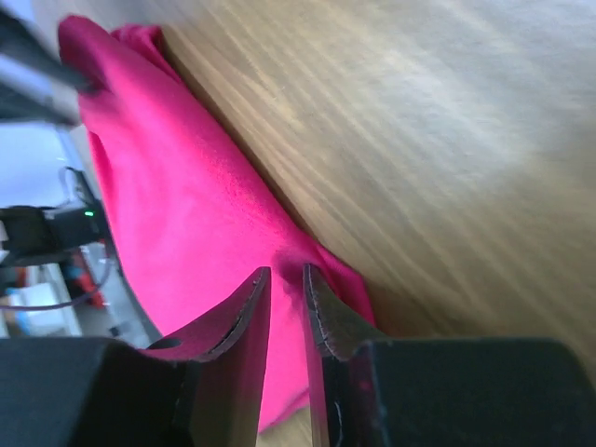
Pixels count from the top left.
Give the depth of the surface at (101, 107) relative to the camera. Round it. about 8 inches
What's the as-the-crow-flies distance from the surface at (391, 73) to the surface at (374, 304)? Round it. about 3 inches
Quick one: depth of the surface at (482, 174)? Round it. about 3 inches
